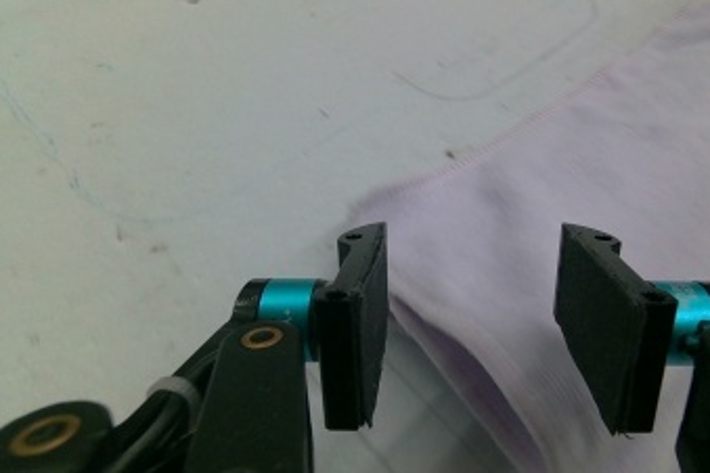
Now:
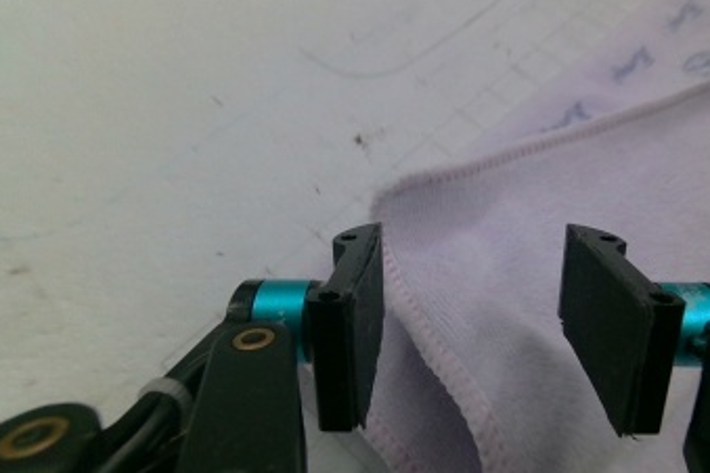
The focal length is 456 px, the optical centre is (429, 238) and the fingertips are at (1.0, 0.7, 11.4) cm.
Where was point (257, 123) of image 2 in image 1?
[359, 134]
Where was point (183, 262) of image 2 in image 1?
[296, 250]
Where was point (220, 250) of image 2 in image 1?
[328, 241]
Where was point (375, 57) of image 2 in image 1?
[461, 83]
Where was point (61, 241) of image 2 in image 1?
[192, 226]
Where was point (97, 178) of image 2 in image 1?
[222, 173]
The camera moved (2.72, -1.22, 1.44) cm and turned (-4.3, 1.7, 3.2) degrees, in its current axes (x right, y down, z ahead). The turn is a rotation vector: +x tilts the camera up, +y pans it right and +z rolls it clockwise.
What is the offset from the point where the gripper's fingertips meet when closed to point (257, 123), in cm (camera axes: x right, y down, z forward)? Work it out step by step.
Match in image 1: (359, 134)
Lens distortion: small
With the camera's turn undone = (359, 134) rotated by (4.3, -1.7, -3.2) degrees = (337, 101)
Parallax in x = 337 − 257 = 80 px
Pixels from centre = 337 − 429 = -92 px
Depth = (focal length × move right − pixels from centre × move ahead) ÷ parallax = (456 × 2.72 − (-92) × 1.44) ÷ 80 = (1240.32 − (-132.48)) ÷ 80 = 1372.8 ÷ 80 = 17.2 cm
Right of the camera = (x − centre x) × depth ÷ focal length = (257 − 429) × 17.2 ÷ 456 = -6.5 cm
Down from the camera = (y − centre y) × depth ÷ focal length = (123 − 238) × 17.2 ÷ 456 = -4.3 cm
From the fingertips = (right, down, depth) − fingertips = (-6.5, -4.3, 17.2) − (1.0, 0.7, 11.4) = (-7.5, -5.0, 5.8) cm
Is that point where the fingertips would close? no
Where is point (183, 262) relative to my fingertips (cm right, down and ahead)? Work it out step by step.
Match in image 1: (296, 250)
Lens distortion: small
With the camera's turn undone = (296, 250) rotated by (4.3, -1.7, -3.2) degrees = (281, 224)
Parallax in x = 281 − 183 = 98 px
Pixels from centre = 281 − 429 = -148 px
Depth = (focal length × move right − pixels from centre × move ahead) ÷ parallax = (456 × 2.72 − (-148) × 1.44) ÷ 98 = (1240.32 − (-213.12)) ÷ 98 = 1453.44 ÷ 98 = 14.8 cm
Right of the camera = (x − centre x) × depth ÷ focal length = (183 − 429) × 14.8 ÷ 456 = -8.0 cm
Down from the camera = (y − centre y) × depth ÷ focal length = (262 − 238) × 14.8 ÷ 456 = 0.8 cm
From the fingertips = (right, down, depth) − fingertips = (-8.0, 0.8, 14.8) − (1.0, 0.7, 11.4) = (-9.0, 0.1, 3.4) cm
Is that point where the fingertips would close? no
